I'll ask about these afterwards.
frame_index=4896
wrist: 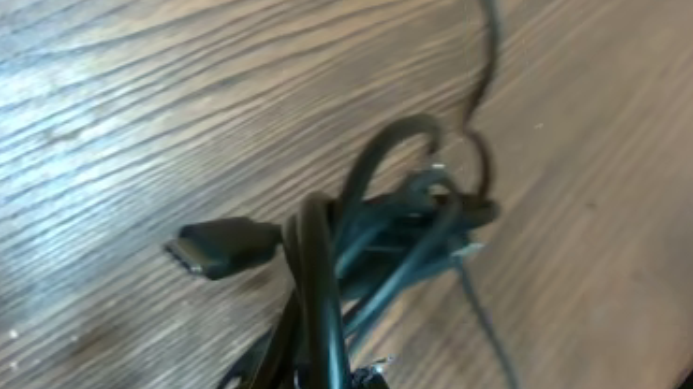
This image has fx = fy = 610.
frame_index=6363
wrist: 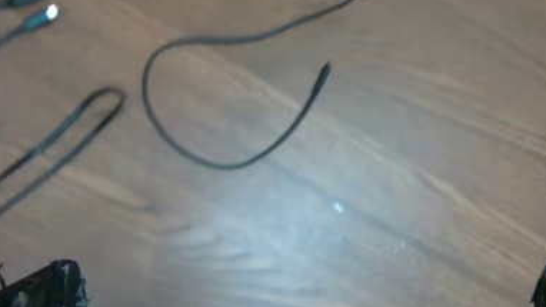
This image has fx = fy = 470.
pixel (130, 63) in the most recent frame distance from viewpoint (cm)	47.0
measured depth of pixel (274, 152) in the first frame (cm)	26.7
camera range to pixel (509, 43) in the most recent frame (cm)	55.3
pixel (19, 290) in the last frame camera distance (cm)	8.2
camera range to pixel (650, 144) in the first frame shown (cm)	41.5
